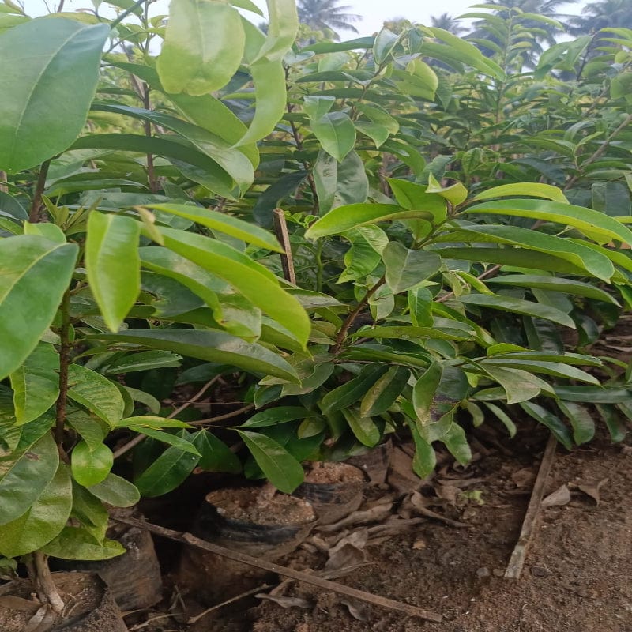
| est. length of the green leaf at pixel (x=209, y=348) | 183 mm. |
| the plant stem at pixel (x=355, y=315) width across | 8 mm. |
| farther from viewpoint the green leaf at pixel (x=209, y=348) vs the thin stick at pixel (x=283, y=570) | The thin stick. |
